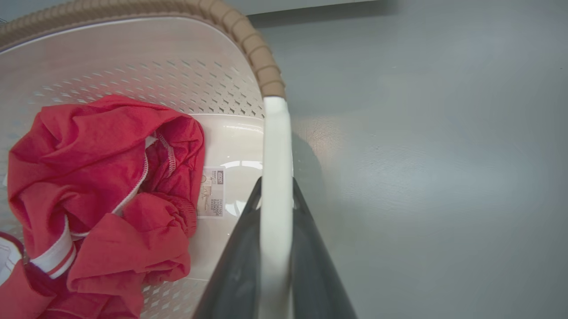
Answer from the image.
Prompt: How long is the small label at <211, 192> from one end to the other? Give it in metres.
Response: 0.054 m

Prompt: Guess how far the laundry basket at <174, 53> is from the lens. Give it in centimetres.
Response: 15.4 cm

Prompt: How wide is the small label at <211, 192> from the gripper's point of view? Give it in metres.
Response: 0.026 m

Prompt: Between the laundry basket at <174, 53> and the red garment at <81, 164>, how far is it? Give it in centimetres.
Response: 11.5 cm

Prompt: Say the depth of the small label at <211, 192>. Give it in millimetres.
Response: 232 mm

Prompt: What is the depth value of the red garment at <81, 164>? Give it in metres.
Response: 0.169 m

